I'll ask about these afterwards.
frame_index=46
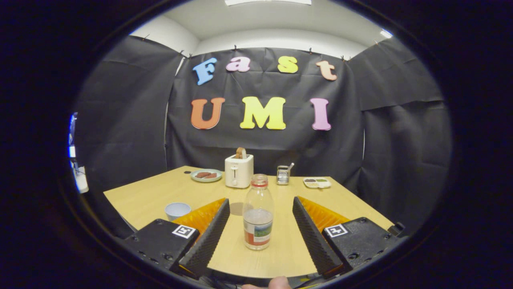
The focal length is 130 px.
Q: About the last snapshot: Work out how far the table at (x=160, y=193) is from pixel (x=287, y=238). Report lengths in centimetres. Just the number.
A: 59.2
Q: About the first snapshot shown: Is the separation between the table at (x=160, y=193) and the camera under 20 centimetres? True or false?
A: false
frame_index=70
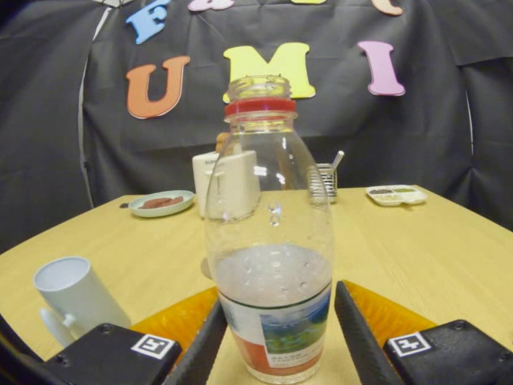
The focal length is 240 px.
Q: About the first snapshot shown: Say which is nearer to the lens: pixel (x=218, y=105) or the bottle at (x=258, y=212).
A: bottle at (x=258, y=212)
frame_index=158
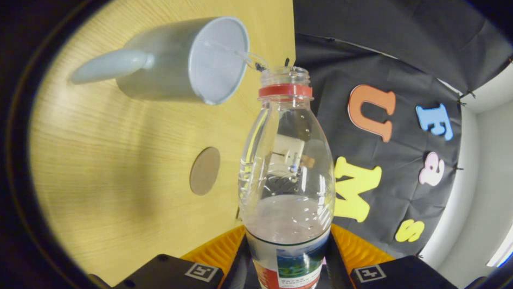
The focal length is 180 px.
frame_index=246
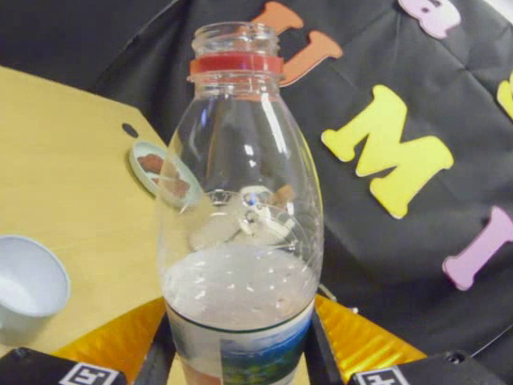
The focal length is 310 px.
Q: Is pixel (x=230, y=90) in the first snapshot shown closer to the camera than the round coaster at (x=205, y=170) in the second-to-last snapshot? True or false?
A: false
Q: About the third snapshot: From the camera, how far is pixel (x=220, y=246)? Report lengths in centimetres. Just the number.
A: 10.2
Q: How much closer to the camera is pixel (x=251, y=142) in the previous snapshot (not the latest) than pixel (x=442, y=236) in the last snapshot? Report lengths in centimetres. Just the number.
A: 70.0
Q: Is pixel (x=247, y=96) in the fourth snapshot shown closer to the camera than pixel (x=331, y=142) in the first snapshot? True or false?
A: true
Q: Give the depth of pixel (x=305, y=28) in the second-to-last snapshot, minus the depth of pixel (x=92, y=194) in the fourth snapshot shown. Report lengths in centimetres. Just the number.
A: 29.4
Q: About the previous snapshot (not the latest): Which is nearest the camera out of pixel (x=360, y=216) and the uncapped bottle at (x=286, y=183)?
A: uncapped bottle at (x=286, y=183)
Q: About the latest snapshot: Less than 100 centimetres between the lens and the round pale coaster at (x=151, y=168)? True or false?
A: true
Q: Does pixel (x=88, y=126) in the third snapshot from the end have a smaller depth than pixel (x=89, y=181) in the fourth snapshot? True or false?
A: false
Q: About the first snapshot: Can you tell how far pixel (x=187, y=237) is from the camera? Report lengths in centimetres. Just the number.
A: 5.9
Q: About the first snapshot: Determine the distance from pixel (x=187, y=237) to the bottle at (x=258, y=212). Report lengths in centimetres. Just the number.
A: 17.5
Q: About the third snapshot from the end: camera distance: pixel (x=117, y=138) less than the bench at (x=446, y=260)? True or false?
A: false
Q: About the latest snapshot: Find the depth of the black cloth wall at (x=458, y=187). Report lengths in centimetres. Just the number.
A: 80.6
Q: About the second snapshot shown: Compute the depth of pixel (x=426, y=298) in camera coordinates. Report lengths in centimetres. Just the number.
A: 19.8
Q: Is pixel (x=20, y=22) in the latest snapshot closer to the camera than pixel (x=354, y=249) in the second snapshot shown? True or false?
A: false
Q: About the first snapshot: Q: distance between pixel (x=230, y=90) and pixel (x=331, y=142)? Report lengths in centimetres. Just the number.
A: 97.4
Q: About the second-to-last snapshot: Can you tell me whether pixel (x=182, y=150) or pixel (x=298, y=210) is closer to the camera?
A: pixel (x=298, y=210)
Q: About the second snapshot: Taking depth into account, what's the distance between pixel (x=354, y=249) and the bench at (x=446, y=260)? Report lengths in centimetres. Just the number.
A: 15.5
